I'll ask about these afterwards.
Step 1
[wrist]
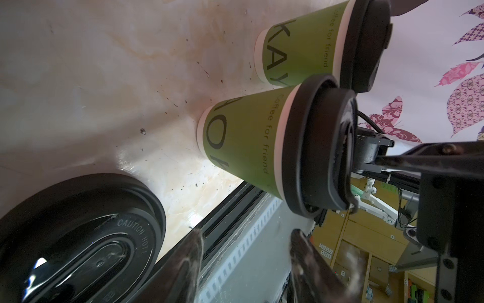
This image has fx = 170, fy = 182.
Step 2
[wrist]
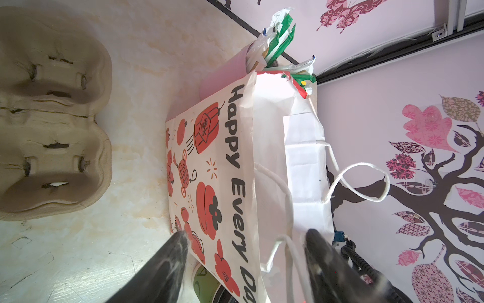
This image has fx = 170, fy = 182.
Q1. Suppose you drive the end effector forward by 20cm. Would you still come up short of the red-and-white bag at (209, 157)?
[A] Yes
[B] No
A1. B

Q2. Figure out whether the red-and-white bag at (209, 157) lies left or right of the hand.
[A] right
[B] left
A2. B

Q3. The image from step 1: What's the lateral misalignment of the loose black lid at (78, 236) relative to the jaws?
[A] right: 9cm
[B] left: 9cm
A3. B

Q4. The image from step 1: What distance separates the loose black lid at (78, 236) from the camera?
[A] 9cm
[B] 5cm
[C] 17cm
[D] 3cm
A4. A

